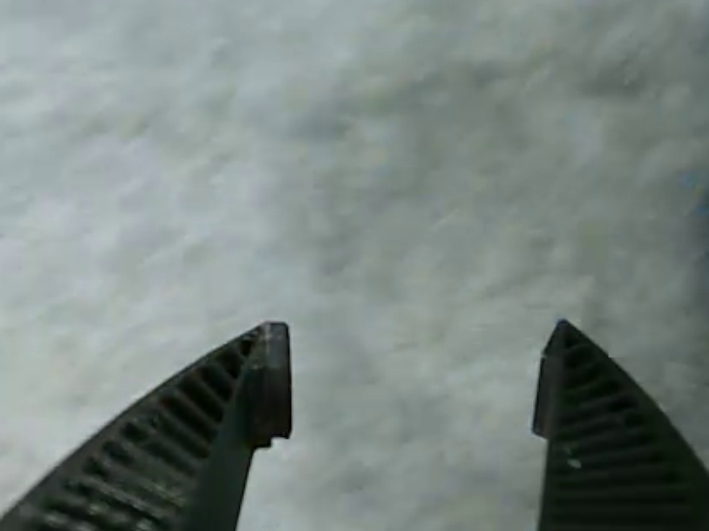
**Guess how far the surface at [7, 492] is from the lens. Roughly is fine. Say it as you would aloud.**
Fifteen centimetres

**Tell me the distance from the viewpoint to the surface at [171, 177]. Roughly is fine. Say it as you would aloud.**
Thirteen centimetres

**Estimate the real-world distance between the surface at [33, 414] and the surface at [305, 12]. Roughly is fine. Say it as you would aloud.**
Nine centimetres

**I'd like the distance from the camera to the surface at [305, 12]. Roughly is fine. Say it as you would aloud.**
Thirteen centimetres

